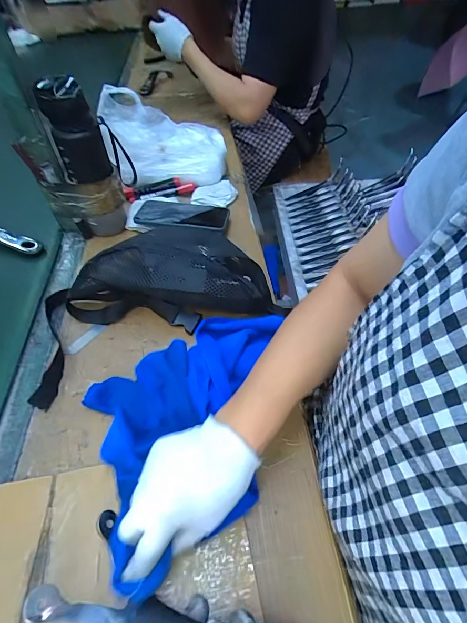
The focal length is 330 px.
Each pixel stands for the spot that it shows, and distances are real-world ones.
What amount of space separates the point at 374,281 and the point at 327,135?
0.959 meters

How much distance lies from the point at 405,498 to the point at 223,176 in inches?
25.86

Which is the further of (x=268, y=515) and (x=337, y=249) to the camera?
(x=337, y=249)

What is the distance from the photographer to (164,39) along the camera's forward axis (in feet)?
2.905

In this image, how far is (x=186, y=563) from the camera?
0.976 ft

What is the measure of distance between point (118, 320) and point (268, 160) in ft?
2.553

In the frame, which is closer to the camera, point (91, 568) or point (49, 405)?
point (91, 568)

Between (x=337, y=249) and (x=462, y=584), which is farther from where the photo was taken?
(x=337, y=249)

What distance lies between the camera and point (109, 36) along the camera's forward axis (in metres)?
2.038

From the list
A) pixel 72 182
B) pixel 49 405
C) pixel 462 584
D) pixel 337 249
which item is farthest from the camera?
pixel 337 249

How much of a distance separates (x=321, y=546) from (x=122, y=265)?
38.9 centimetres

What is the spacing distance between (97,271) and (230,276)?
180mm

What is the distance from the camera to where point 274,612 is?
27.6cm

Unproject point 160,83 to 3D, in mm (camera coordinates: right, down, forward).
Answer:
(-260, -814, 1189)

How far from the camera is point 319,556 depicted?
0.997 ft

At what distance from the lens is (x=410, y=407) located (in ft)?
0.588

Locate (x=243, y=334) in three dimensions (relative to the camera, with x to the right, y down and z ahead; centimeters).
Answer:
(1.4, 3.0, 43.9)

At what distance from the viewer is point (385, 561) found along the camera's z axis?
0.203m

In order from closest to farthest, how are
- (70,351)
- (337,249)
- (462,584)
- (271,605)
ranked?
1. (462,584)
2. (271,605)
3. (70,351)
4. (337,249)

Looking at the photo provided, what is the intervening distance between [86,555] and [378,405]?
292mm

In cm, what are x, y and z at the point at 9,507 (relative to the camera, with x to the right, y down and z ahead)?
(-21.8, 19.1, 32.5)

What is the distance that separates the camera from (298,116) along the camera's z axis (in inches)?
38.56

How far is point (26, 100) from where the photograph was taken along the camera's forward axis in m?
0.459
